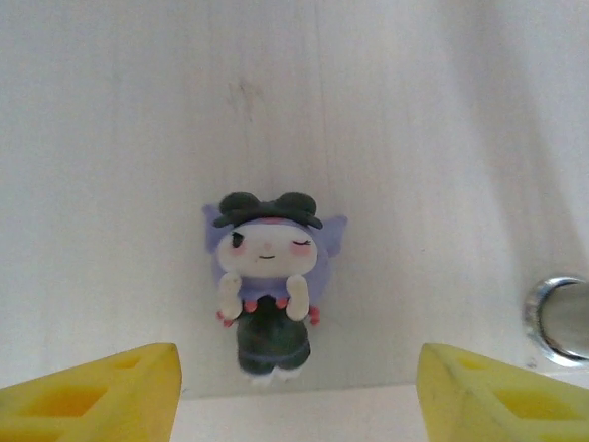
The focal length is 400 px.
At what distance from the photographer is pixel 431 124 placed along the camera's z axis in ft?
0.494

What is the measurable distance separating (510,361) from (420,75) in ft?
0.363

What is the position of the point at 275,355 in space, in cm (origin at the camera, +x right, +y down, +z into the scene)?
(-0.6, 4.1, 12.0)

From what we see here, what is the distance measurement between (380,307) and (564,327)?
59 mm

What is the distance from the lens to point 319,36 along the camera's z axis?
15.6 cm

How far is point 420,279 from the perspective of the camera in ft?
0.463

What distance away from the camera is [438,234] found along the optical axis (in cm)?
14.4

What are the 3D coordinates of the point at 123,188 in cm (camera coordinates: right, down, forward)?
(-6.3, -1.2, 14.5)

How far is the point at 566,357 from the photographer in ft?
0.444

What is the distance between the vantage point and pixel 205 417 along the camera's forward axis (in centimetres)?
13.4

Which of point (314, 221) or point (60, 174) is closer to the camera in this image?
point (314, 221)

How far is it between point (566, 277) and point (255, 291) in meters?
0.113

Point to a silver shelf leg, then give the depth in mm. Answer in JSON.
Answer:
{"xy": [572, 319], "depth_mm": 123}

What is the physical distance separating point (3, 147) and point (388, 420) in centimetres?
17.1

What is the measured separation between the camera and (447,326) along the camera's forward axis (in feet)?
0.454

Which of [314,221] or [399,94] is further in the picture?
[399,94]

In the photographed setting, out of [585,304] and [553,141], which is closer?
[585,304]

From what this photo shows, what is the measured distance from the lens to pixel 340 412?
0.134 metres
